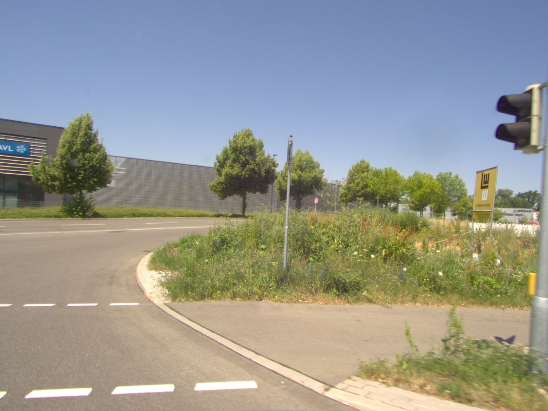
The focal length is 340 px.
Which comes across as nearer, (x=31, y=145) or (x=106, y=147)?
(x=106, y=147)

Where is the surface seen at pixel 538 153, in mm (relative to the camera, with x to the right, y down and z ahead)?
(2534, -478, 3166)

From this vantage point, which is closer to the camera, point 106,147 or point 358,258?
point 358,258

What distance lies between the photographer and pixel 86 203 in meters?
28.6

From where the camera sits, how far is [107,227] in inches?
919

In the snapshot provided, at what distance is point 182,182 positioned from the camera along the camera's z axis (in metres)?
52.9

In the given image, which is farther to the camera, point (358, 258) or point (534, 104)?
point (358, 258)

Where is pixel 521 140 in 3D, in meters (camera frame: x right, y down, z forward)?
(2.44, -0.61, 3.26)

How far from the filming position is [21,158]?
43.3 m

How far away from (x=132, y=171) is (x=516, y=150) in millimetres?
51888

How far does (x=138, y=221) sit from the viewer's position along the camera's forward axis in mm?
28665

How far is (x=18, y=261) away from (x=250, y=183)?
102 ft

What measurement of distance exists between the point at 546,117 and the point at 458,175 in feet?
253

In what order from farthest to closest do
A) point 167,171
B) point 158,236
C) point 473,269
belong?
1. point 167,171
2. point 158,236
3. point 473,269

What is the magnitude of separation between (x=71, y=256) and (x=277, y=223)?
7591 millimetres

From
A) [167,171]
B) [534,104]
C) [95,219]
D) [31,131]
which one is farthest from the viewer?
[167,171]

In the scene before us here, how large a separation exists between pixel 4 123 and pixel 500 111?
174 ft

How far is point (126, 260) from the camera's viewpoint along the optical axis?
11436 millimetres

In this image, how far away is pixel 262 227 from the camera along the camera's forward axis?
41.5 feet

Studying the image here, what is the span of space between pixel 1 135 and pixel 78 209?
81.2 feet

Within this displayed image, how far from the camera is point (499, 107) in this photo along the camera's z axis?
3.32 m

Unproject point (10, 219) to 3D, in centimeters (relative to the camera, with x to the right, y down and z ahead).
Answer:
(-1870, 92, 2428)

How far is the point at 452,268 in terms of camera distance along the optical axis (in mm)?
8002
